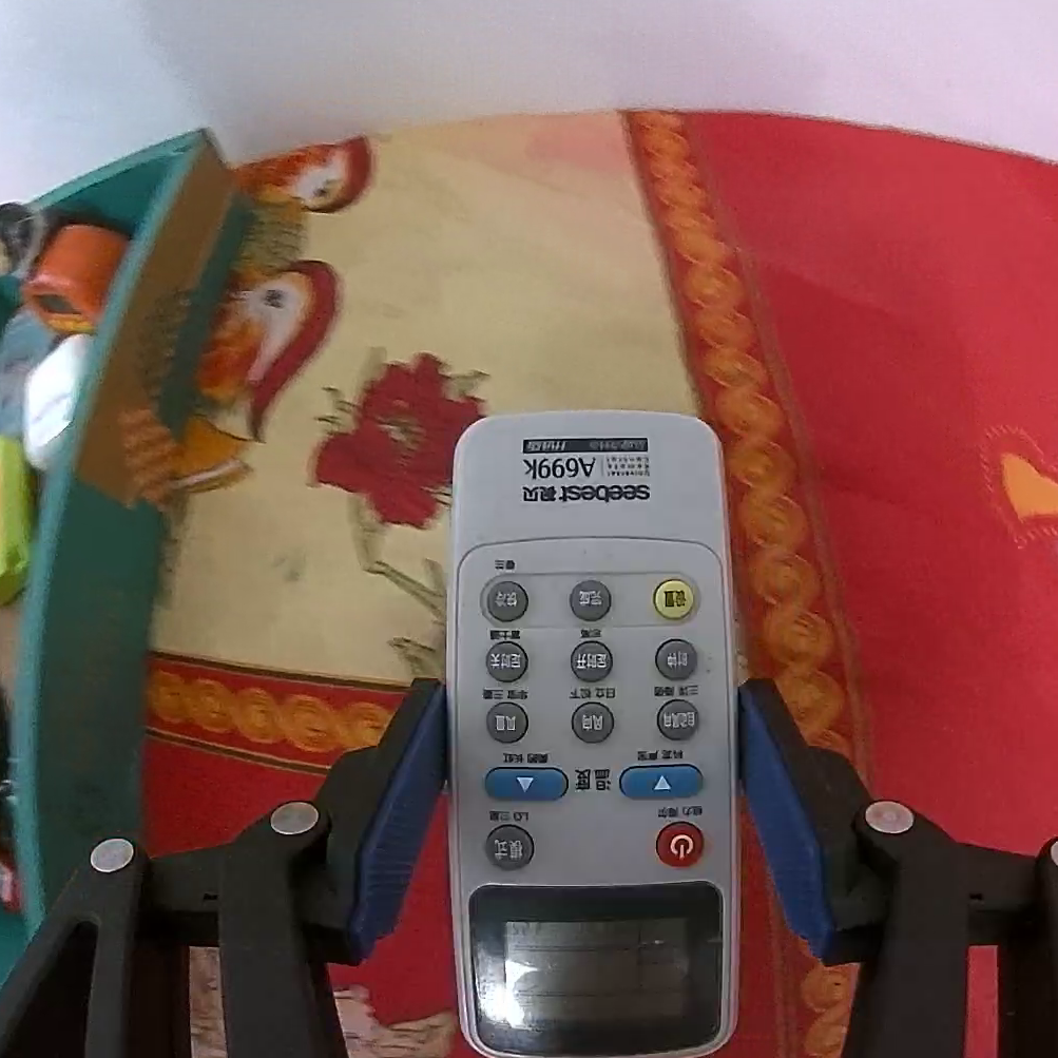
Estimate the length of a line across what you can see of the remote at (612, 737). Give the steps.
Real size ≈ 4.9 cm
Edge pixels: (450, 740), (734, 735)
Size in pixels = √((734 - 450)² + (740 - 735)²) = 284 px
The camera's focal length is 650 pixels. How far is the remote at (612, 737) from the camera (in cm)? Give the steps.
Depth = focal length · real size / size in pixels = 650 · 4.9 / 284 = 11.2 cm
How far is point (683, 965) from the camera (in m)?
0.095
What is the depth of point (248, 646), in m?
0.171
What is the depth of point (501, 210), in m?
0.219
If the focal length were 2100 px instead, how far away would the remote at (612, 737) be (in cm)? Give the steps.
Depth = focal length · real size / size in pixels = 2100 · 4.9 / 284 = 36.2 cm
